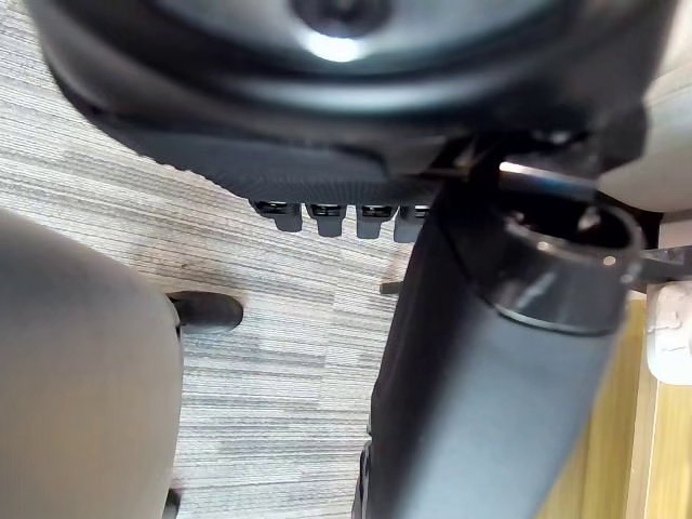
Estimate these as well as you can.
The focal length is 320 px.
Out of pixel (324, 196) and pixel (9, 121), which is closer in? Answer in JSON. -> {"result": "pixel (324, 196)"}
Say the depth of pixel (451, 418). I need it in m. Answer in JSON. -> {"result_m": 0.047}
Find the distance between pixel (39, 320) and the camera. I need it in m. Answer in JSON. -> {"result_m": 0.120}
Can you tell how far pixel (121, 227) is from the camera, in m? Answer in JSON. -> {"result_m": 0.477}
